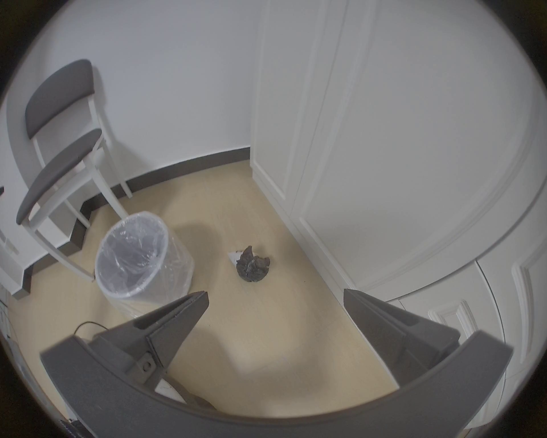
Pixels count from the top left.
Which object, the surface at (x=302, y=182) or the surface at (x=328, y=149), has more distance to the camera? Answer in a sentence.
The surface at (x=302, y=182) is the more distant one.
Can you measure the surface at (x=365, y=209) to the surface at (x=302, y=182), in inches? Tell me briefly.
Around 8.1 inches.
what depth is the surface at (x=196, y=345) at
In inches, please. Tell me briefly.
13.0 inches, roughly.
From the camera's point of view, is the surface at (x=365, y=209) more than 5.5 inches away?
Yes
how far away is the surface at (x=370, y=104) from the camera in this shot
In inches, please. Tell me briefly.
7.1 inches.
